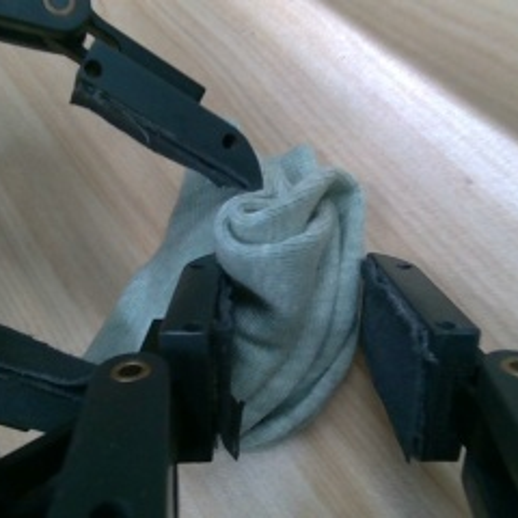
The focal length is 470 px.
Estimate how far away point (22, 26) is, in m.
0.078
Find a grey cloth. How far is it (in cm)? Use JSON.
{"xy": [262, 221], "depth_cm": 7.9}
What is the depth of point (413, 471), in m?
0.104
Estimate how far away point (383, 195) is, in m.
0.121
